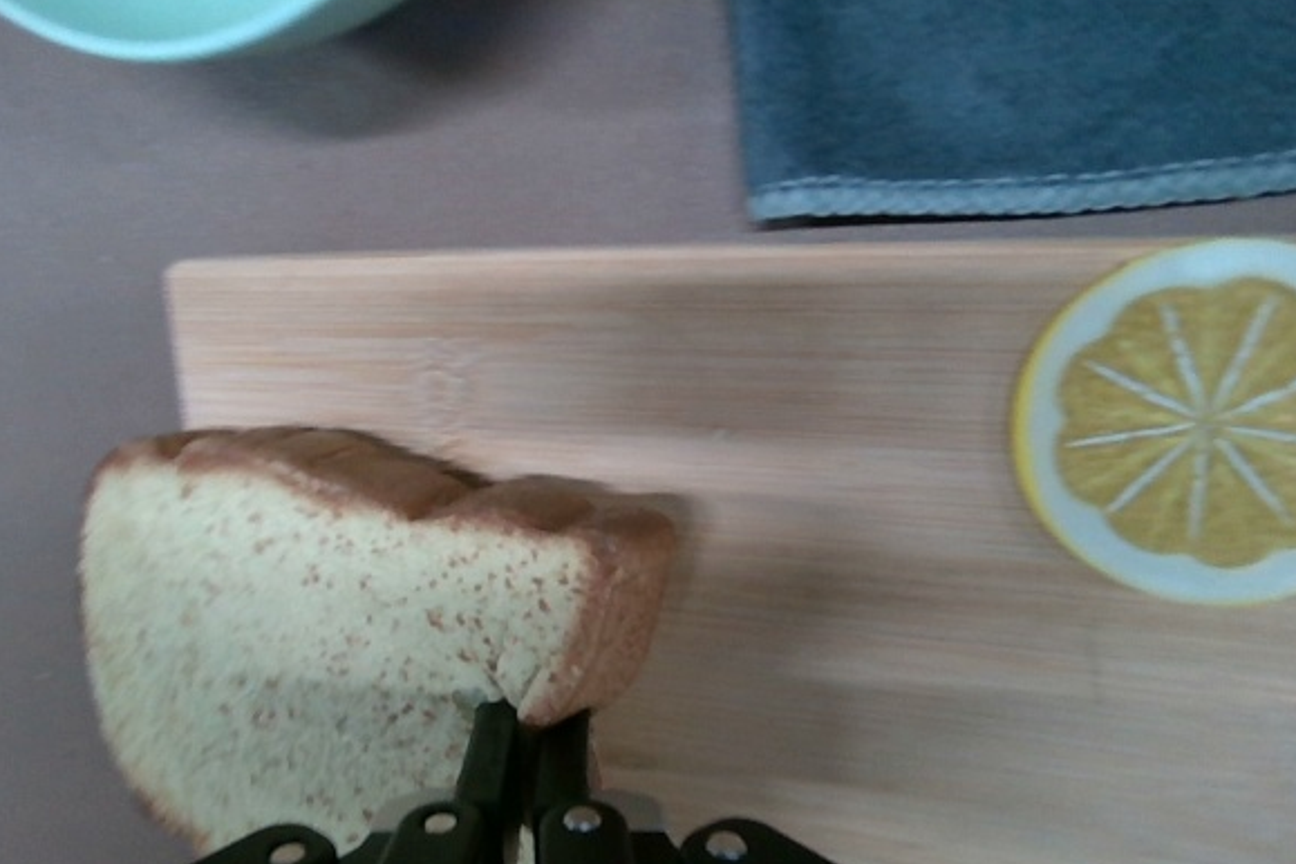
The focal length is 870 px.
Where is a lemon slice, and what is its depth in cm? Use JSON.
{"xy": [1160, 386], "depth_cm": 13.5}
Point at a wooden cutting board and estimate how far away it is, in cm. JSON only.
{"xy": [1046, 753], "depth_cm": 15.6}
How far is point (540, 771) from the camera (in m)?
0.134
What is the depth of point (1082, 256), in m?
0.137
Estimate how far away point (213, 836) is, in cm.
17.8
